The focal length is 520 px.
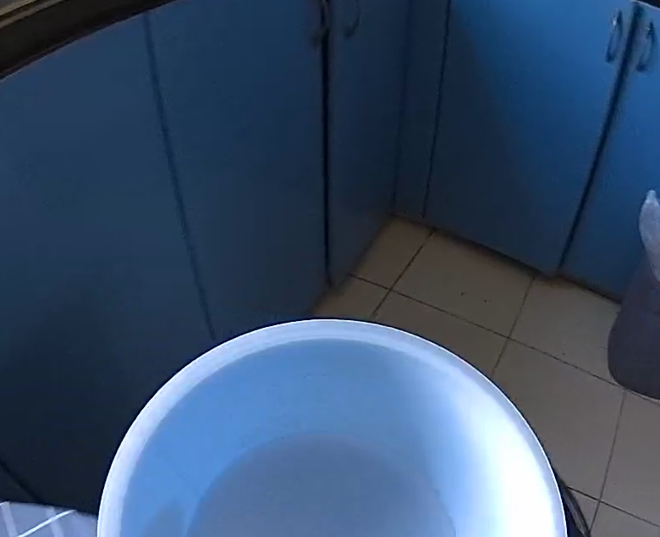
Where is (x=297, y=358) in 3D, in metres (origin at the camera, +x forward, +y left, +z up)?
(0.108, 0.007, -0.019)

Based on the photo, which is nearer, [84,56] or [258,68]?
[84,56]

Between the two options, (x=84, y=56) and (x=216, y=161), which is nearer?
(x=84, y=56)

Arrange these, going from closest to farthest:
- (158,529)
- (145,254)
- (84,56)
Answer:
(158,529), (84,56), (145,254)

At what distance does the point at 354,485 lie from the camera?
120mm

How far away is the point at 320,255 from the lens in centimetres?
108.7

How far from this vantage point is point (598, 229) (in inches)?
43.39

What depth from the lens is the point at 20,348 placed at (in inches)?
18.65

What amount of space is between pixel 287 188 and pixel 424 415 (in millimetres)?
787

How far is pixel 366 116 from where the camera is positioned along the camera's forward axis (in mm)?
1037

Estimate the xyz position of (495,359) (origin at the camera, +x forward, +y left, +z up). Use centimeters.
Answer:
(107.8, -35.7, -18.9)

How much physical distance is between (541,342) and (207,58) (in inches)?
36.05

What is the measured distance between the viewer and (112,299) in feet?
1.929

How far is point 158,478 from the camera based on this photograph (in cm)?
9.2

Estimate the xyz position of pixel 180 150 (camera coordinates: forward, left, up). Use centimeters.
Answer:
(61.5, 18.1, 14.9)

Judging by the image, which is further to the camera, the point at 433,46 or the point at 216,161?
the point at 433,46

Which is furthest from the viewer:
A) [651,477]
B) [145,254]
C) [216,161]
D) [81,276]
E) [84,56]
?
[651,477]

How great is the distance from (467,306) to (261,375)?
3.741 feet

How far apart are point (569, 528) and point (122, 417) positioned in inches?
26.83

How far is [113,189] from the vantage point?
537 millimetres

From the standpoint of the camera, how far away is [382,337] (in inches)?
4.26

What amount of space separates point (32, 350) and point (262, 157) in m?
0.436

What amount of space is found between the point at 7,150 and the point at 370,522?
0.447 metres
